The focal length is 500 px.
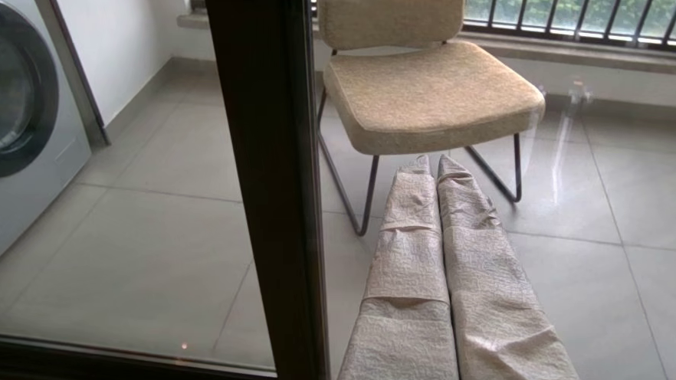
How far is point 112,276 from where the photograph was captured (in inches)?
61.16

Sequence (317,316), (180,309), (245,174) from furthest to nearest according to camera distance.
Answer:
(180,309) → (317,316) → (245,174)

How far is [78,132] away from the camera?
1.83 m

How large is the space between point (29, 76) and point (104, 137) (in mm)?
429

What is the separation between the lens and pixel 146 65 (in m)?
2.23

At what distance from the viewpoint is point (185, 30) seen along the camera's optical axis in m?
2.33

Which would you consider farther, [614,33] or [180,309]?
[614,33]

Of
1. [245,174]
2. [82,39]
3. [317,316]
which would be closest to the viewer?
[245,174]

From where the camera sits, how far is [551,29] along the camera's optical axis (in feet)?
6.83

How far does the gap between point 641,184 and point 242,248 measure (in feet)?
4.75

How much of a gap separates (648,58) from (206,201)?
1.84 meters

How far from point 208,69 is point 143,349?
4.625 feet

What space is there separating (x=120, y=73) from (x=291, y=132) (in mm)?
1661

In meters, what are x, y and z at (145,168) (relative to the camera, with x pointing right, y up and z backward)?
(-0.692, 0.072, -1.917)

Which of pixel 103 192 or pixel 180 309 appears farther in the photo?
pixel 103 192

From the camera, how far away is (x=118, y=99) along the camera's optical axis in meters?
2.06

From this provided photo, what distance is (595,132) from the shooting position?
6.500 ft

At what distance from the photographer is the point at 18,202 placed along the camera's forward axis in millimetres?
1602

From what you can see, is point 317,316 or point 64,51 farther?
point 64,51

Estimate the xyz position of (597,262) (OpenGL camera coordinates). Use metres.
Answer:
(0.825, -0.232, -1.499)

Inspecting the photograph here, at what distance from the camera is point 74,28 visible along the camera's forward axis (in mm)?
1787

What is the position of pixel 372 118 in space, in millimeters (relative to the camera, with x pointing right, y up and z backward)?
(105, 198, -1421)

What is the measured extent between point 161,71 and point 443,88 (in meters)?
1.37
